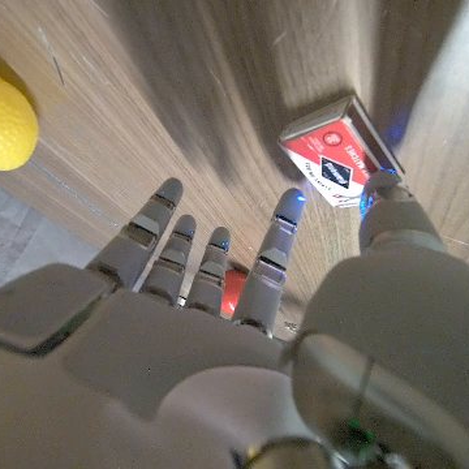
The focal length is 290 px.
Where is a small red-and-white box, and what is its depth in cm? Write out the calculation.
Pixel: (334, 145)
Opposite edges: (306, 176), (376, 132)
Size in pixels = sqrt((376 - 306)^2 + (176 - 132)^2) = 83 px
Actual size: about 3.7 cm
Depth = focal length * actual size / size in pixels = 290 * 3.7 / 83 = 12.9 cm
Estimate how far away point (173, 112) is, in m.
0.17
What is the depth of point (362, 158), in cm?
12.8
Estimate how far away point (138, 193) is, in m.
0.30
